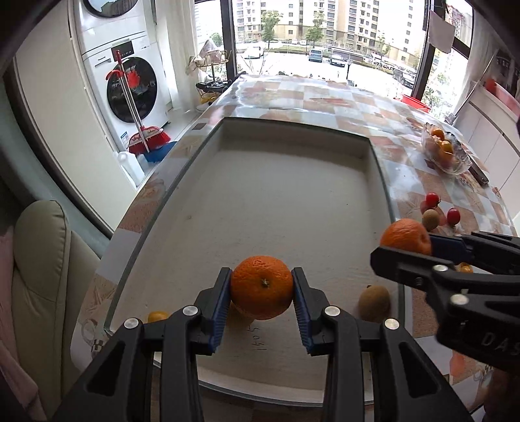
The estimated width of the big orange at (x=260, y=280) is 0.03 metres.
Measured in 3D, the distance from the big orange at (x=260, y=280) to the white tray at (x=296, y=194) is 0.13 metres.
